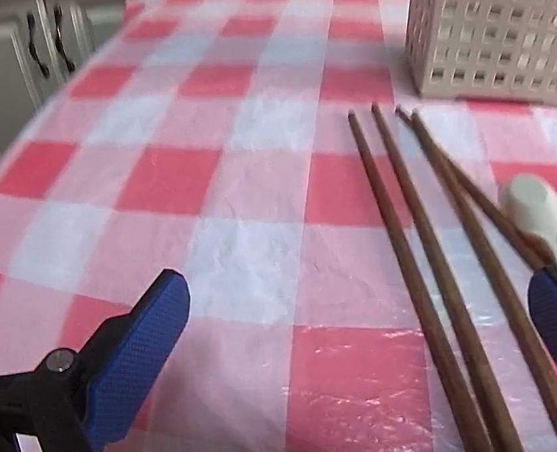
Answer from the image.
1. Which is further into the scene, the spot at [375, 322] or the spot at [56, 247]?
spot at [56, 247]
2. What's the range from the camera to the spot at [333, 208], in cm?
22.0
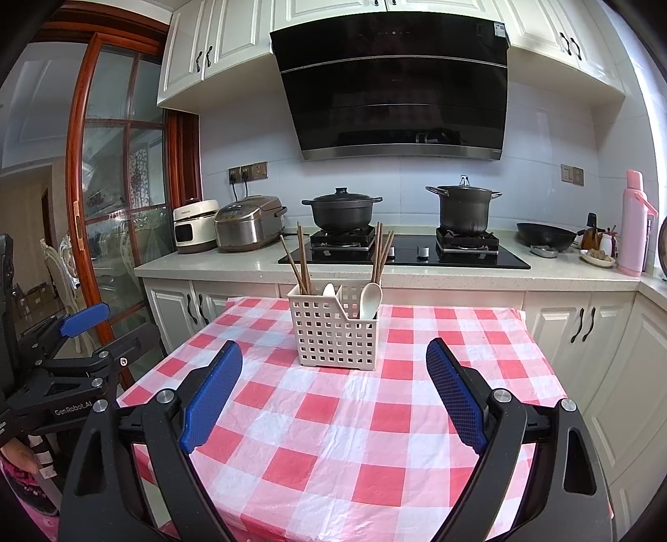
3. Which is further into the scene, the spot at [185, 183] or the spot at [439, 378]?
spot at [185, 183]
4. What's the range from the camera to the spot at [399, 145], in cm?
97.2
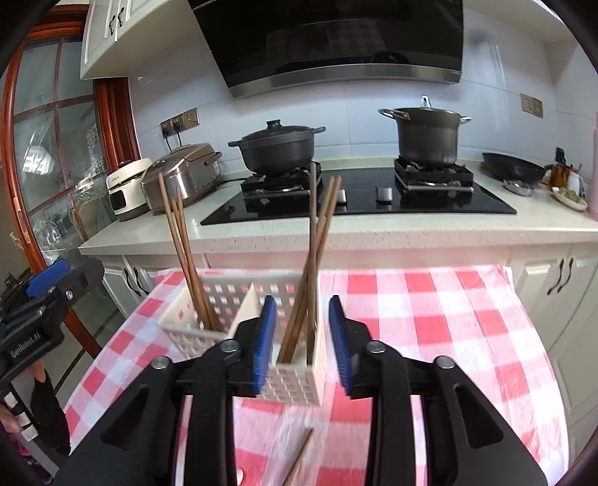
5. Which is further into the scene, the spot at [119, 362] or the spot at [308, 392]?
spot at [119, 362]
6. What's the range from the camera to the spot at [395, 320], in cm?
32.5
